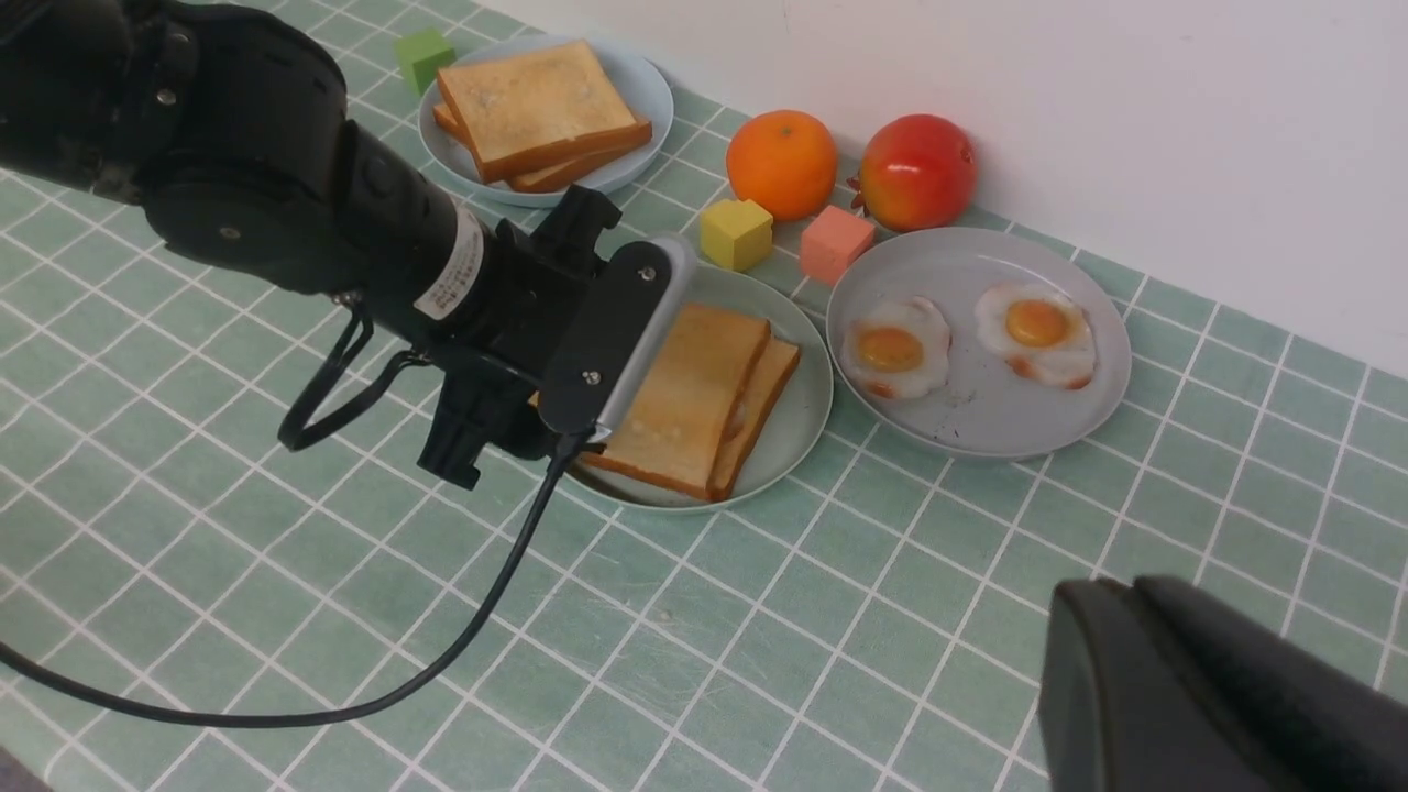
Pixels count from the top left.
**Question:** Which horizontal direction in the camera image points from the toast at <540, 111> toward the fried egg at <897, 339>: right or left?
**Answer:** Right

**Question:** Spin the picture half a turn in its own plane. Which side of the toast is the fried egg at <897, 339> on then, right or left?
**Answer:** Left

